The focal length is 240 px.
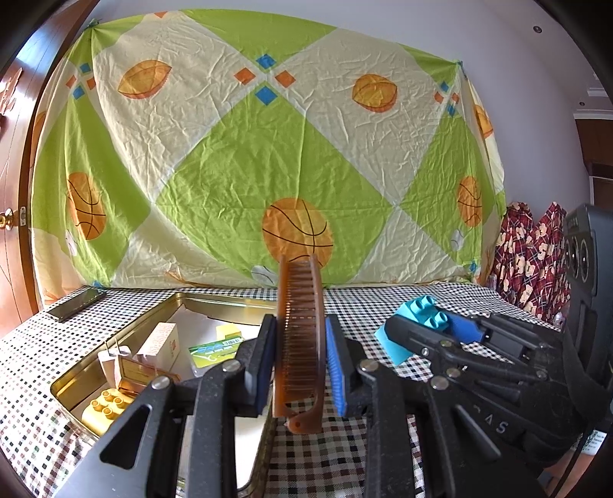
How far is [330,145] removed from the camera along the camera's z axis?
45.9cm

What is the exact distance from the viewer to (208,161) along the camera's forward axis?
1.355 ft

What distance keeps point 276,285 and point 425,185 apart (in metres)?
0.463

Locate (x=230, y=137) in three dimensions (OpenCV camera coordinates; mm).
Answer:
(-139, -251, 411)

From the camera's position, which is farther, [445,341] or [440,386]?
[445,341]

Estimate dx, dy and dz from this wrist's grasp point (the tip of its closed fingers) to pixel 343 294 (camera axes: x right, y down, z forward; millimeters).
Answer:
(102, 40, 404)

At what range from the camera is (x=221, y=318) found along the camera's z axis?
1.183 feet

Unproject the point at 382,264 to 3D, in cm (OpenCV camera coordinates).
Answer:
(20.2, 0.6, 55.1)

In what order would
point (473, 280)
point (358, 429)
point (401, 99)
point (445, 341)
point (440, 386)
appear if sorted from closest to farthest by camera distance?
1. point (440, 386)
2. point (445, 341)
3. point (358, 429)
4. point (401, 99)
5. point (473, 280)

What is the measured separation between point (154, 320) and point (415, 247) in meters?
0.593

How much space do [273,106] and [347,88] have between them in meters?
0.190

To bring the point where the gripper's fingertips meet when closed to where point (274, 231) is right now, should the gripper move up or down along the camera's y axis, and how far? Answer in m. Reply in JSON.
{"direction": "up", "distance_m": 0.097}

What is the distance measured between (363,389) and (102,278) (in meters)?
0.592

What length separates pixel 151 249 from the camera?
0.443m

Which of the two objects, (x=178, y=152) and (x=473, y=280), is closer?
(x=178, y=152)

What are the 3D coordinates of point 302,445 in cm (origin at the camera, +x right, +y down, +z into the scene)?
(0.2, 15.8, 15.6)

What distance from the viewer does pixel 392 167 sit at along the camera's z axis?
1.640ft

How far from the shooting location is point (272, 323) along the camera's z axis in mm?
111

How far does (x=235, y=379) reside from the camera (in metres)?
0.073

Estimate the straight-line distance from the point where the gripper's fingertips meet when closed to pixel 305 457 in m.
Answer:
0.127

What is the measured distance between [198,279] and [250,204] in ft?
0.677

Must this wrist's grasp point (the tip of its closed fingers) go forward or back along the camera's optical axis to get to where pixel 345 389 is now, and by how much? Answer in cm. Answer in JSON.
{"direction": "back", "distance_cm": 6.0}

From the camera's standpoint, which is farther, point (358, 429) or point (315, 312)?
point (358, 429)

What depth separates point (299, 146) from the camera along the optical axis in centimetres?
44.6

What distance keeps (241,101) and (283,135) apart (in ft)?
0.402

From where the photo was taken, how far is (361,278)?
54.9cm

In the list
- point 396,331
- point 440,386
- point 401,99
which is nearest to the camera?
point 440,386
